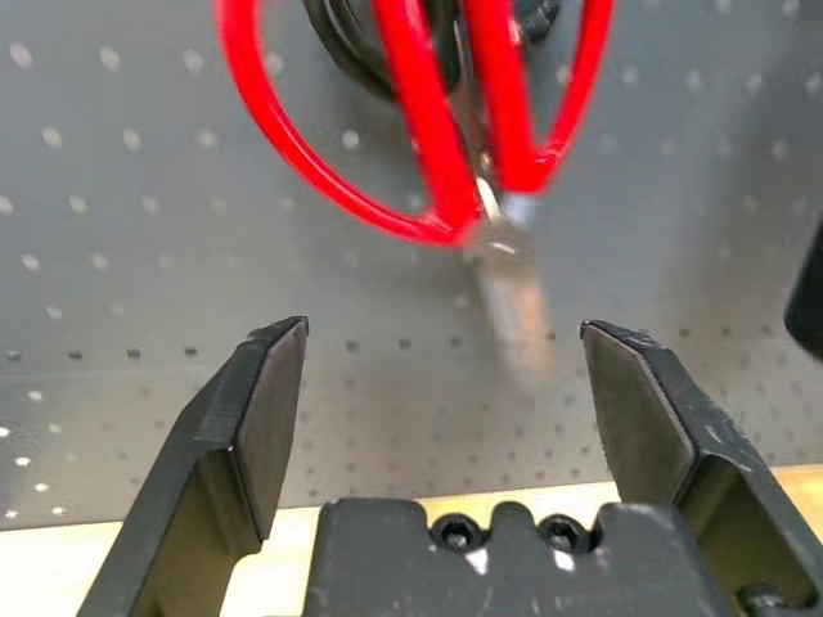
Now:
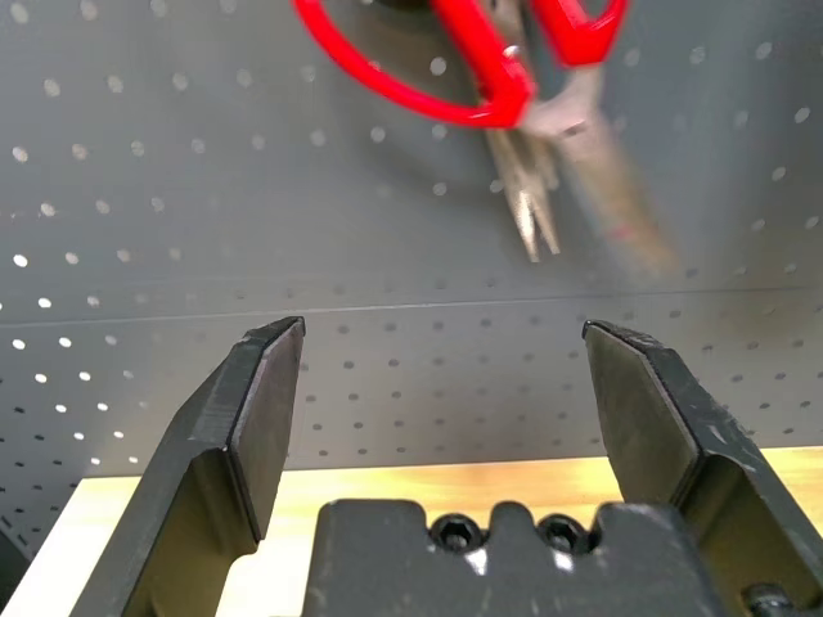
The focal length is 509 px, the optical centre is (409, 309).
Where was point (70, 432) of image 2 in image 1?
out of view
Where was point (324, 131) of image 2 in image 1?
[296, 197]
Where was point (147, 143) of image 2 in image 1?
[92, 199]
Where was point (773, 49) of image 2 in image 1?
[725, 149]
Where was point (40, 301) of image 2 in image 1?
out of view
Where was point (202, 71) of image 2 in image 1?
[162, 130]
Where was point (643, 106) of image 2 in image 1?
[610, 190]
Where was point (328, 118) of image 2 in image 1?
[301, 185]
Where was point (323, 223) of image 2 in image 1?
[288, 284]
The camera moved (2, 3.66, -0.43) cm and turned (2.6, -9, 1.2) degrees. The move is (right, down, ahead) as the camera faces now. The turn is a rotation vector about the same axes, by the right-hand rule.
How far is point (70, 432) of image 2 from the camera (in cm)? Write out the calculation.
In image 1: out of view, so can't triangulate
Depth by eye ≈ 28.2 cm
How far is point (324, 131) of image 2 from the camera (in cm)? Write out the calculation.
In image 1: (296, 197)
Lens distortion: small
With the camera's turn undone = (296, 197) rotated by (-2.6, 9, -1.2) degrees = (376, 225)
Shift in y = 225 - 131 = 94 px
Pixels from centre = 225 - 309 = -84 px
Depth = (focal length · move down - pixels from centre · move ahead) / shift = (509 · 3.66 - (-84) · (-0.43)) / 94 = (1862.94 - 36.12) / 94 = 1826.82 / 94 = 19.4 cm
